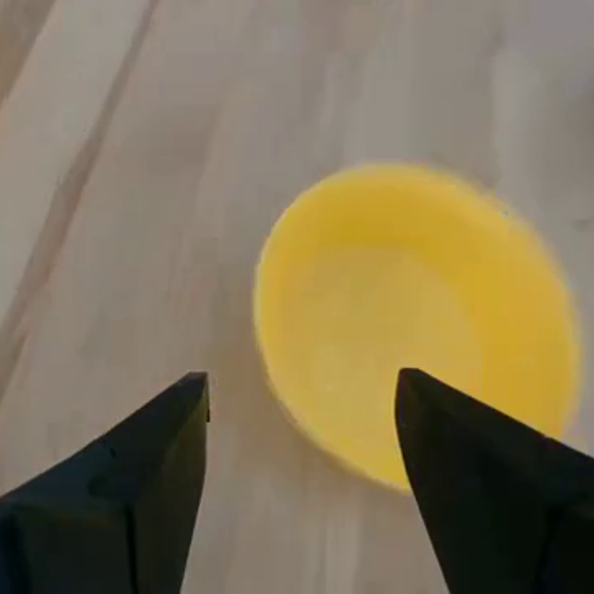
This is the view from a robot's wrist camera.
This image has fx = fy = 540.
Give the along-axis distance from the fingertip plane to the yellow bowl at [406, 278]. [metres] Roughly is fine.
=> 0.13
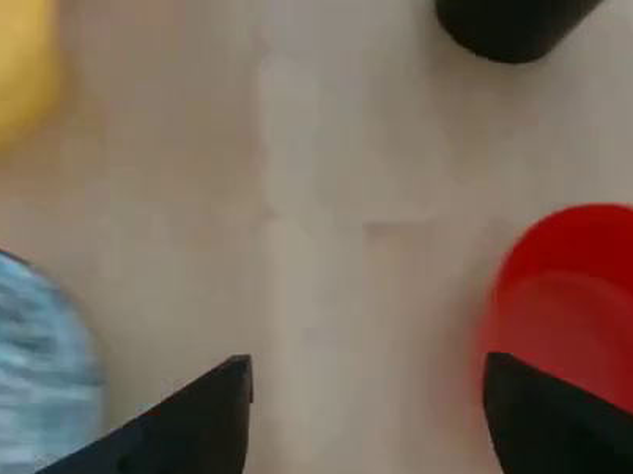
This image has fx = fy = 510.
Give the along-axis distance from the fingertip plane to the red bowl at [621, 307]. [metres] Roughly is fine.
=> 0.13
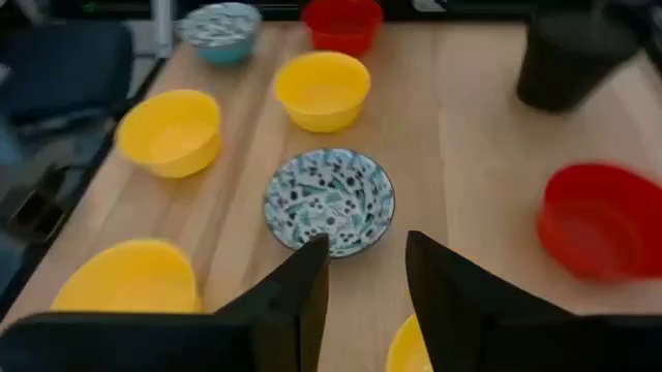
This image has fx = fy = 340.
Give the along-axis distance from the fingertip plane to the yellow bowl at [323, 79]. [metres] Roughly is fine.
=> 0.38
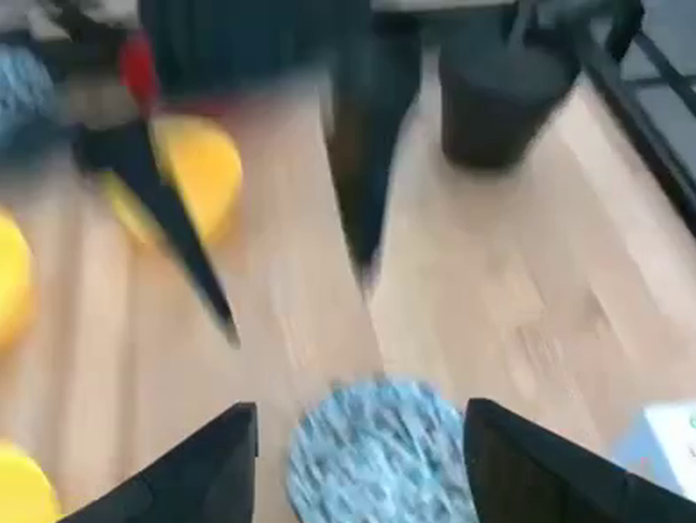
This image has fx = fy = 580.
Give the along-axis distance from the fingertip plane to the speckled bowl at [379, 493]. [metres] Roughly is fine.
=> 0.21
